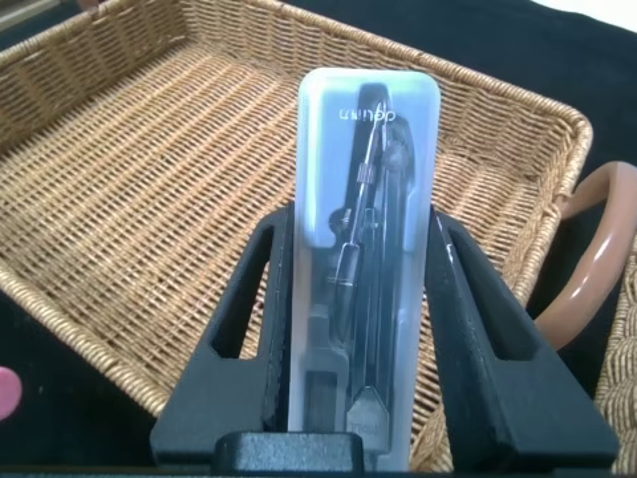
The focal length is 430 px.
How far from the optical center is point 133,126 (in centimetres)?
36.7

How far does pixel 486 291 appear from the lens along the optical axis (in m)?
0.094

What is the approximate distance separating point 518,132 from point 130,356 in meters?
0.305

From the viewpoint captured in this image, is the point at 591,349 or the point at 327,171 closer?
the point at 327,171

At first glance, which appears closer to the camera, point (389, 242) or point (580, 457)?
point (580, 457)

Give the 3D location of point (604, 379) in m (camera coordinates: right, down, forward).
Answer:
(0.157, 0.077, 0.231)

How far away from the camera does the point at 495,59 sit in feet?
1.447

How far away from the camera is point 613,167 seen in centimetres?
18.5

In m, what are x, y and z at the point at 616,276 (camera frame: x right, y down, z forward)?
(0.108, 0.014, 0.153)

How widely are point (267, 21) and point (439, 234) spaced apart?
344 millimetres

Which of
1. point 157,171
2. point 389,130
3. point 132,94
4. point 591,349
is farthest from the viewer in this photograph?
point 132,94

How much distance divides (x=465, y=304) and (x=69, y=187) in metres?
0.326

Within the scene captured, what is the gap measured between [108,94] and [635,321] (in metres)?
0.440

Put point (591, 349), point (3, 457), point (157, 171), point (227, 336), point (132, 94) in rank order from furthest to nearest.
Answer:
1. point (132, 94)
2. point (157, 171)
3. point (591, 349)
4. point (3, 457)
5. point (227, 336)

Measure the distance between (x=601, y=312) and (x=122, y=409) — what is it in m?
0.295

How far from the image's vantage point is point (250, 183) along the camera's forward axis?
0.324m

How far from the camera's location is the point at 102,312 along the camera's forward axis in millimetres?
265

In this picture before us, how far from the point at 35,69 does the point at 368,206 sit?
359 millimetres

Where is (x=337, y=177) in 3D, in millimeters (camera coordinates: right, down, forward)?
(5, -15, 107)

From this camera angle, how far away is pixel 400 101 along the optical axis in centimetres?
10.5

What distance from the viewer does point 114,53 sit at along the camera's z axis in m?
0.393

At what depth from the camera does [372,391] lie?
0.114 m

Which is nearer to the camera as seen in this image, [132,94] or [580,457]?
[580,457]
